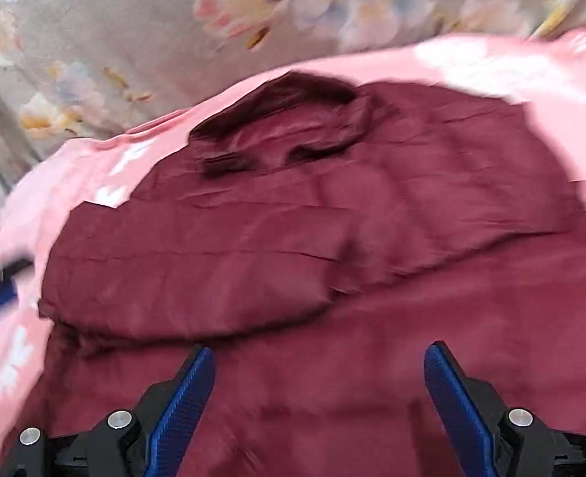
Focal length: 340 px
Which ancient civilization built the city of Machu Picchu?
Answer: Machu Picchu was built by the Inca civilization.
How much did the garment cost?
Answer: I can't tell the price of the garment from this photo.
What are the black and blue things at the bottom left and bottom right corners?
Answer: Gripper fingers
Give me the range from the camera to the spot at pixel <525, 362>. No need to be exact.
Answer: 127 millimeters
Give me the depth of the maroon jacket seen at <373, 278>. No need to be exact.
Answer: 202 millimeters
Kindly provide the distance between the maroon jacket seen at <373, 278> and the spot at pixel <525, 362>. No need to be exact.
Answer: 102 millimeters
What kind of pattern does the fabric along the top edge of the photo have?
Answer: A floral pattern
